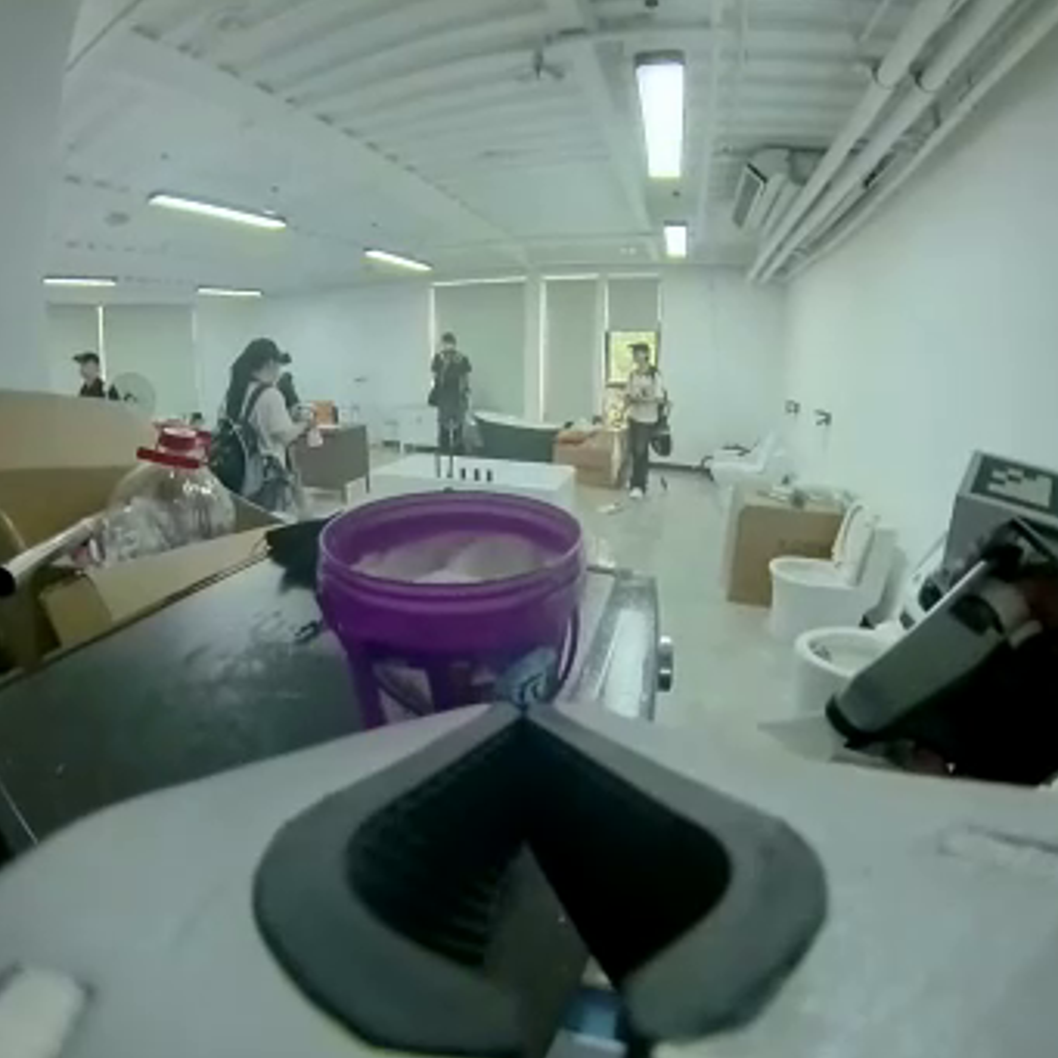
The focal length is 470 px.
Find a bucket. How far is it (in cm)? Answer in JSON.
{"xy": [429, 637], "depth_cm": 22.1}
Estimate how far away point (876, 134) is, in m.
1.54
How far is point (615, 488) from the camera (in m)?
4.83
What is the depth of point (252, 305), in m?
4.48
